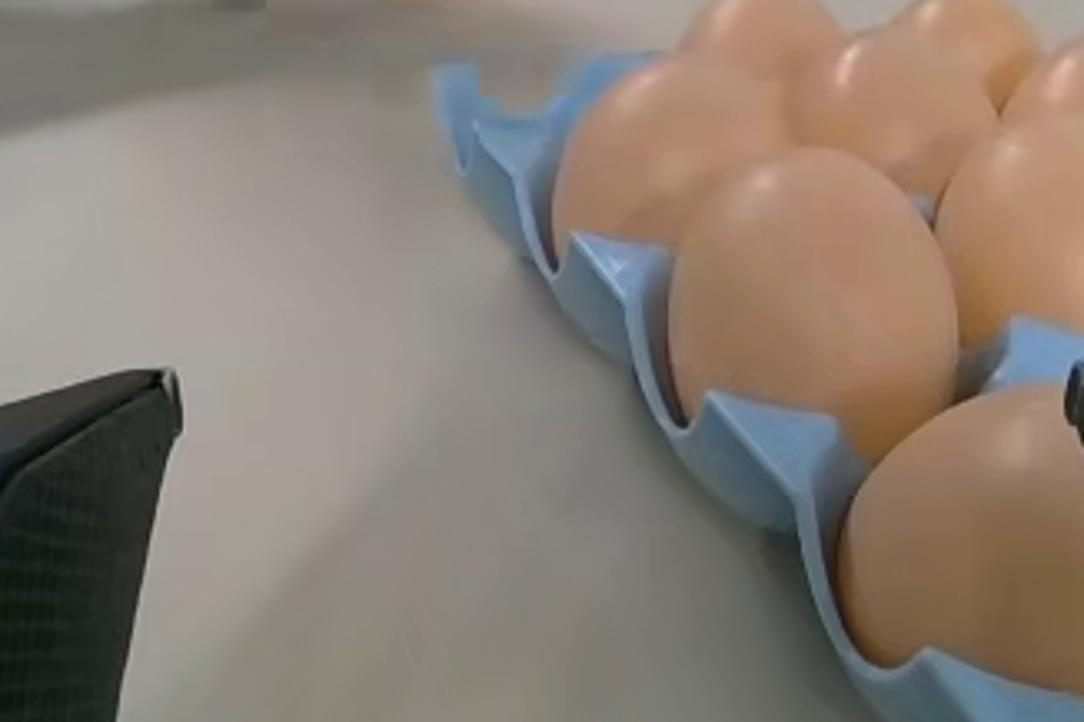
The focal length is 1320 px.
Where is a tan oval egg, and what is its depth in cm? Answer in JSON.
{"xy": [809, 301], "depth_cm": 17.7}
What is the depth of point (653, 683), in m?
0.170
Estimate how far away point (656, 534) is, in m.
0.197
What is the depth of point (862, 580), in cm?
14.9
